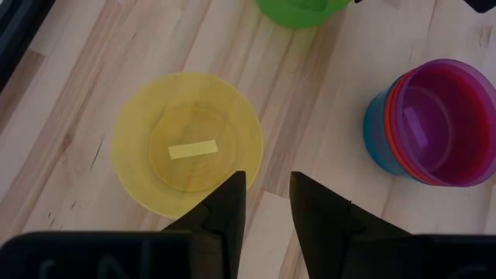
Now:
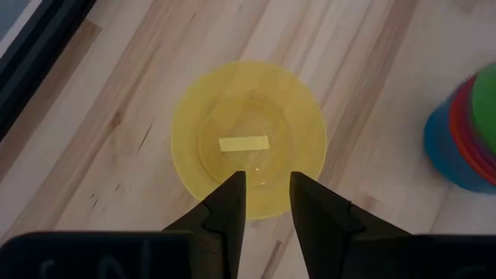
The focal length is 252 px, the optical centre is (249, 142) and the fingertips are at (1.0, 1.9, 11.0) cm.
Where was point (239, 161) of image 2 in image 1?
[190, 167]
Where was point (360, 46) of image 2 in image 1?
[296, 50]
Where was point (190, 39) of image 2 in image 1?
[132, 57]
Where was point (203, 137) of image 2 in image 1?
[153, 147]
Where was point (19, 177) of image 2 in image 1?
out of view
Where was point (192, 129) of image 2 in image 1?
[141, 141]
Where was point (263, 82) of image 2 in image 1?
[205, 91]
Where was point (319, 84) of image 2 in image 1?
[261, 88]
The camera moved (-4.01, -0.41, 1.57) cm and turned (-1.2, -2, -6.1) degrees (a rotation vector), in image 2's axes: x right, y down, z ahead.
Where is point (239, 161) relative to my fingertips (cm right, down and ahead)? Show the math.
Match in image 1: (190, 167)
Lens distortion: small
With the camera's turn undone = (190, 167) rotated by (1.2, 2, 6.1) degrees = (197, 156)
Parallax in x = 197 - 239 = -42 px
Pixels from centre = 197 - 249 = -52 px
Depth = (focal length · move right - pixels from centre · move ahead) / parallax = (252 · (-4.01) - (-52) · 1.57) / (-42) = (-1010.52 - (-81.64)) / (-42) = -928.88 / (-42) = 22.1 cm
Right of the camera = (x - centre x) · depth / focal length = (239 - 249) · 22.1 / 252 = -0.9 cm
Down from the camera = (y - centre y) · depth / focal length = (161 - 142) · 22.1 / 252 = 1.7 cm
From the fingertips = (right, down, depth) - fingertips = (-0.9, 1.7, 22.1) - (1.0, 1.9, 11.0) = (-1.9, -0.2, 11.1) cm
Is that point where the fingertips would close? no
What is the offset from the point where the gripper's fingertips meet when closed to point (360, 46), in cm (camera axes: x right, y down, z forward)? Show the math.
Match in image 1: (296, 50)
Lens distortion: small
With the camera's turn undone = (296, 50) rotated by (1.2, 2, 6.1) degrees = (316, 49)
Parallax in x = 316 - 360 = -44 px
Pixels from centre = 316 - 249 = 67 px
Depth = (focal length · move right - pixels from centre · move ahead) / parallax = (252 · (-4.01) - 67 · 1.57) / (-44) = (-1010.52 - 105.19) / (-44) = -1115.71 / (-44) = 25.4 cm
Right of the camera ≈ 11.4 cm
Down from the camera ≈ -9.8 cm
From the fingertips = (right, down, depth) - fingertips = (11.4, -9.8, 25.4) - (1.0, 1.9, 11.0) = (10.4, -11.7, 14.4) cm
Is that point where the fingertips would close? no
